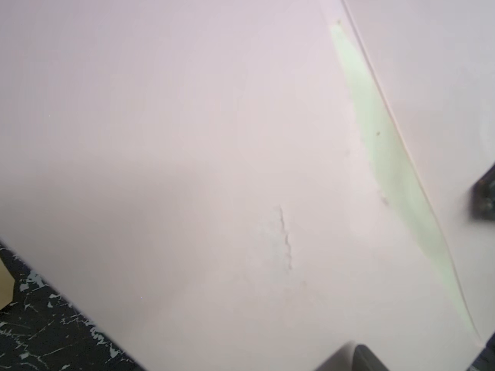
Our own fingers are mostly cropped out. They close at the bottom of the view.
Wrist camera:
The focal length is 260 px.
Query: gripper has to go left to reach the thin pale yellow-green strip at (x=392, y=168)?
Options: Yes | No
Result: No
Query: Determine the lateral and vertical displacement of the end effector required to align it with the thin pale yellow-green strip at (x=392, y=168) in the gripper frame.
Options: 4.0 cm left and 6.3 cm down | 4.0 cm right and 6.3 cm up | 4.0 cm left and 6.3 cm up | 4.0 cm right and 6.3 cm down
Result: 4.0 cm right and 6.3 cm up
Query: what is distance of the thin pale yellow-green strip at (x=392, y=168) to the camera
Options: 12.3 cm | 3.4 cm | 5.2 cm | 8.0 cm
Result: 8.0 cm
